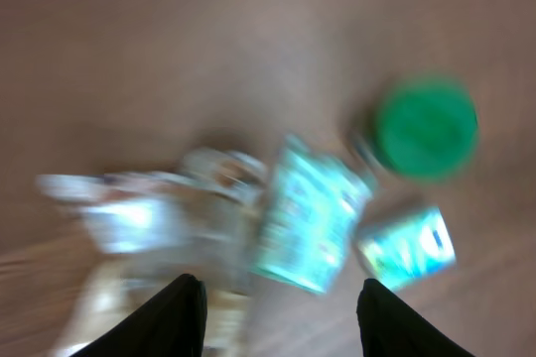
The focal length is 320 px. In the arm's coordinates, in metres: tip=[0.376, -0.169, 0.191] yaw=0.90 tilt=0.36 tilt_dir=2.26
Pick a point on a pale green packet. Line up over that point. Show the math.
Pale green packet: at (320, 193)
Spot straight below the gripper: (261, 193)
Gap right in the image: about 0.047 m
Gap up in the image: about 0.003 m
Image right, in the arm's axes = (cos(yaw), sin(yaw)) = (cos(0.90), sin(0.90)) = (0.622, 0.783)
Image up, in the arm's axes = (-sin(yaw), cos(yaw)) = (-0.783, 0.622)
Move = gap right * image right + gap up * image up = 0.047 * (0.622, 0.783) + 0.003 * (-0.783, 0.622) = (0.027, 0.039) m
Goal = tip + move = (0.376, -0.169) + (0.027, 0.039) = (0.403, -0.130) m
Length of the move = sqrt(0.027^2 + 0.039^2) = 0.047 m
Lined up before moving (within 0.02 m)? 0.047 >= 0.02, so no
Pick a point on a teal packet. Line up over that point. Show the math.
Teal packet: at (405, 247)
Spot straight below the gripper: (261, 193)
Gap right in the image: about 0.124 m
Gap up in the image: about -0.043 m
Image right, in the arm's axes = (cos(yaw), sin(yaw)) = (cos(0.90), sin(0.90)) = (0.622, 0.783)
Image up, in the arm's axes = (-sin(yaw), cos(yaw)) = (-0.783, 0.622)
Move = gap right * image right + gap up * image up = 0.124 * (0.622, 0.783) + (-0.043) * (-0.783, 0.622) = (0.111, 0.070) m
Goal = tip + move = (0.376, -0.169) + (0.111, 0.070) = (0.487, -0.099) m
Length of the move = sqrt(0.111^2 + 0.070^2) = 0.131 m
Lined up before moving (within 0.02 m)? 0.131 >= 0.02, so no
